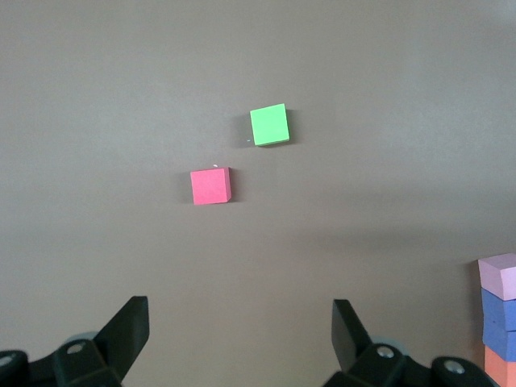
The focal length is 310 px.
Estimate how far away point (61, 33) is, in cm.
58.7
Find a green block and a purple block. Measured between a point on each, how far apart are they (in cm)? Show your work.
Green block: pixel (268, 120), depth ≈ 53.1 cm
Purple block: pixel (497, 269), depth ≈ 55.8 cm
Offset across the image ≈ 48.9 cm
Depth offset = 55.8 - 53.1 = 2.7 cm
Distance = sqrt(offset across the image^2 + depth offset^2) = sqrt(48.9^2 + 2.7^2) = 49.0 cm
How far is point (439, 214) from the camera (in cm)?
59.7
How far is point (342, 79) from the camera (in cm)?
57.4
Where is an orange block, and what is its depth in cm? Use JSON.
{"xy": [501, 370], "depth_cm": 59.1}
